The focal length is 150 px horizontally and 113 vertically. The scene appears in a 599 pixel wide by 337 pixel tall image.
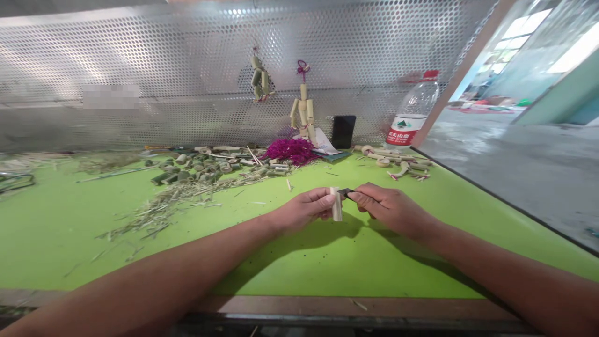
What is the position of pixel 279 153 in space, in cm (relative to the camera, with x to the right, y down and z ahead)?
(-6.4, -6.9, 50.8)

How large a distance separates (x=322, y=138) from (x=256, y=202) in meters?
0.43

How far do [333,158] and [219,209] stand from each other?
1.291 feet

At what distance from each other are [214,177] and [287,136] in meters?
0.45

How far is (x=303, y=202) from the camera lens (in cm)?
25.2

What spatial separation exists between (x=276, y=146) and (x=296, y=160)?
0.09 m

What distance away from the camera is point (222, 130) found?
0.78 metres

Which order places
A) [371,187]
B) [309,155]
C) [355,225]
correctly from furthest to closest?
1. [309,155]
2. [355,225]
3. [371,187]

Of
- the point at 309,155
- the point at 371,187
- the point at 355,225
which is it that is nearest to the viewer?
the point at 371,187

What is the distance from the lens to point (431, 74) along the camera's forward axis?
0.41 metres

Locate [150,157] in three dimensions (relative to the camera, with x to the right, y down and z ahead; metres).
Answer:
(-0.658, -0.070, 0.652)

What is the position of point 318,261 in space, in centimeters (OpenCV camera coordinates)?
(3.3, 19.4, 23.4)

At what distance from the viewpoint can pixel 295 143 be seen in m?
0.52

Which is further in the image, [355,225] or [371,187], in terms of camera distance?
[355,225]

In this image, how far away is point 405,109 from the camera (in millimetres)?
477

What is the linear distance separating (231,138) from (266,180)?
16.95 inches

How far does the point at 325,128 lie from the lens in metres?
0.61

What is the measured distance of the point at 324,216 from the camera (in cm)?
27.2

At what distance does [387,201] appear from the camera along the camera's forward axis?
21.4cm

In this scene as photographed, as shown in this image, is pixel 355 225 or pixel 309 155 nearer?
pixel 355 225

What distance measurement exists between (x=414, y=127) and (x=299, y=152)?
1.314 feet

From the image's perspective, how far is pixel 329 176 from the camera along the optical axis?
0.45 meters
